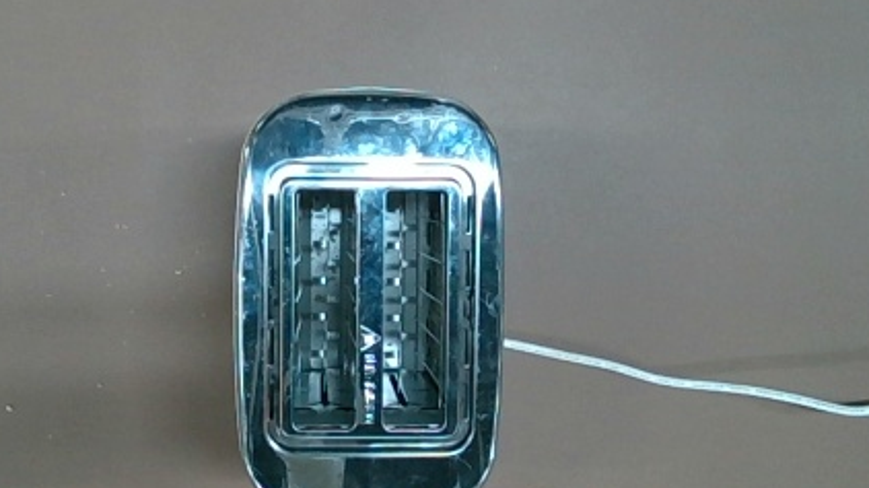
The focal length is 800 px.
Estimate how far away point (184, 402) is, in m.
0.636
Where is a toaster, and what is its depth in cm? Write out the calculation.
Pixel: (365, 305)
Edge pixels: (235, 304), (501, 304)
Apparent span = 501 − 235 = 266 px
Physical span ≈ 15.4 cm
Depth = focal length × physical span ÷ apparent span = 800 × 15.4 ÷ 266 = 46.3 cm
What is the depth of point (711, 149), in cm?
64.4
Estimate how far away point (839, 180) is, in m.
0.648
